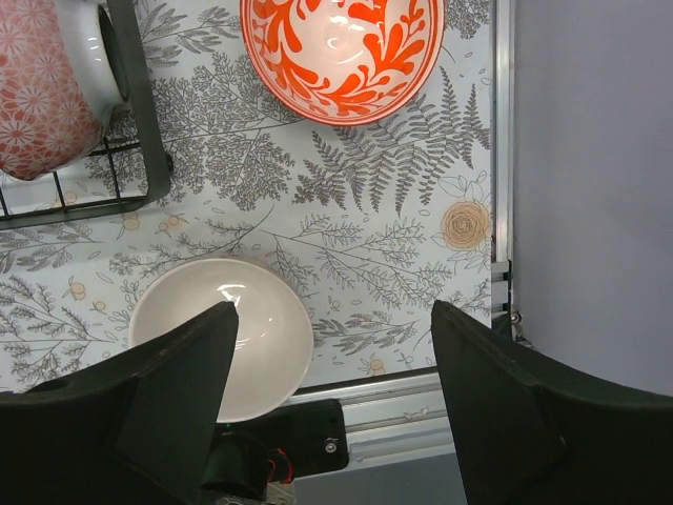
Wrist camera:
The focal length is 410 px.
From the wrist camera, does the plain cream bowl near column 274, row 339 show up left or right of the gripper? From what I can see, left.
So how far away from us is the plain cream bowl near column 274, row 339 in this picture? Depth: 316 millimeters.
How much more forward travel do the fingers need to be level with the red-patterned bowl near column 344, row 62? Looks like 193 millimeters.
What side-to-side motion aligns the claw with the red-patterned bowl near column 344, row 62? 5 millimeters to the right or so.
